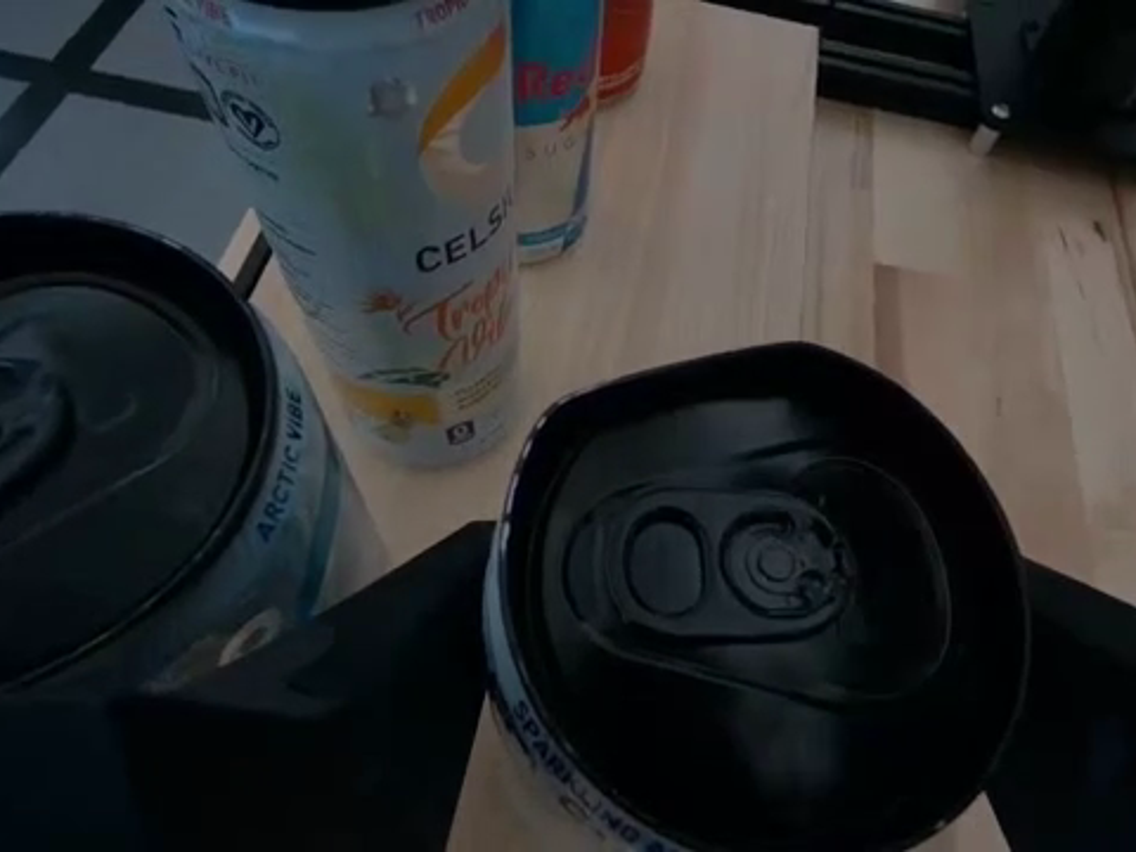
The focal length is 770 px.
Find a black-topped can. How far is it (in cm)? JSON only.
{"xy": [758, 618], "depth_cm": 8.3}
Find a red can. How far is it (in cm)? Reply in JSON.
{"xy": [621, 69], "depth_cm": 32.1}
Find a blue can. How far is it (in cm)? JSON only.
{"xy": [557, 157], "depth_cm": 24.7}
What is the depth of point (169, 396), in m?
0.077
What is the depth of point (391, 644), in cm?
6.8
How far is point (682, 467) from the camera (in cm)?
9.0
